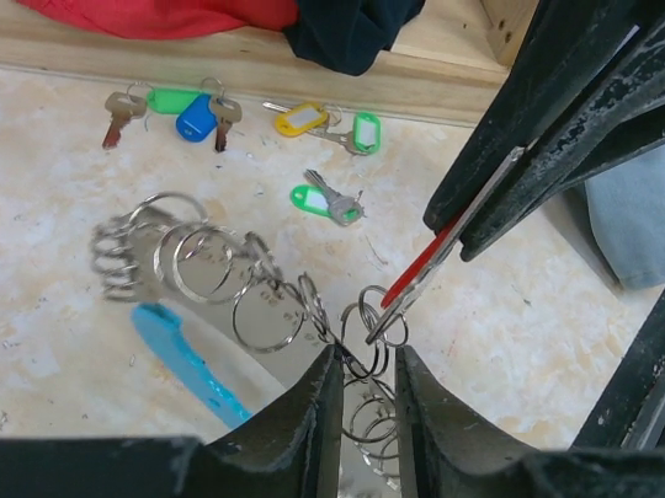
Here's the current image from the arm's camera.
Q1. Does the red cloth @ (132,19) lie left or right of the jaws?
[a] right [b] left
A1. [b] left

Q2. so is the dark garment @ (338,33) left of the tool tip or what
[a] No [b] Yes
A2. [b] Yes

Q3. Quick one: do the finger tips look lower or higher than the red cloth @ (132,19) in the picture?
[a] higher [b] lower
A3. [b] lower

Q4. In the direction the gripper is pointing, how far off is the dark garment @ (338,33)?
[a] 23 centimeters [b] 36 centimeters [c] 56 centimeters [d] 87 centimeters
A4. [a] 23 centimeters

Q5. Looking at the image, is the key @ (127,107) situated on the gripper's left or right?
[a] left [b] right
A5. [a] left

